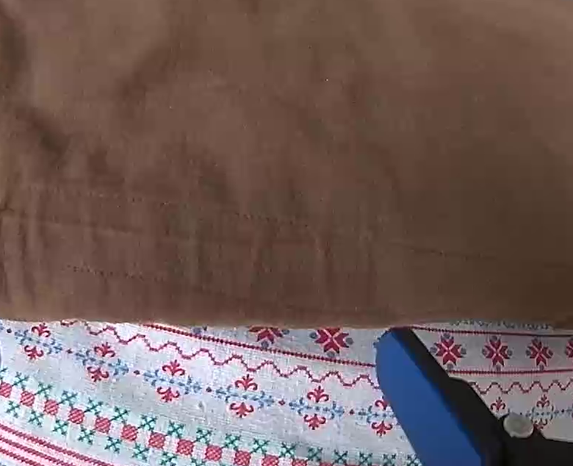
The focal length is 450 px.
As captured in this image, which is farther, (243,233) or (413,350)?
(243,233)

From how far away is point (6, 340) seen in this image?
16.1 centimetres

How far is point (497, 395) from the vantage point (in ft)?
0.63

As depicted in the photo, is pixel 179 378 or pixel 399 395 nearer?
pixel 399 395

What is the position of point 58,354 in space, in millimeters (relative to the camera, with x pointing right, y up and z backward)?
(-91, -51, -163)

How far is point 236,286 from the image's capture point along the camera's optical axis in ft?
0.54

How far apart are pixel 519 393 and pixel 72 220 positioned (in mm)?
218

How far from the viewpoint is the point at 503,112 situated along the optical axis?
24.7 cm

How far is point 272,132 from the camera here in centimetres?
19.9

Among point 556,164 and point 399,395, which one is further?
point 556,164

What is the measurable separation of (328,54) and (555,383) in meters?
0.21

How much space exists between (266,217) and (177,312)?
0.162ft

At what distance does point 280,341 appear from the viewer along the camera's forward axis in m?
0.19

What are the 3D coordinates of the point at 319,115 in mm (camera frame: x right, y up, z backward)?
(17, 55, -211)

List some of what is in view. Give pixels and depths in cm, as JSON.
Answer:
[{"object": "brown garment", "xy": [278, 125], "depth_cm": 20.2}]

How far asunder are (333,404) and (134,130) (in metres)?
0.14

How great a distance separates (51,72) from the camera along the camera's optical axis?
0.19 meters

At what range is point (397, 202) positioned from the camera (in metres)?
0.20
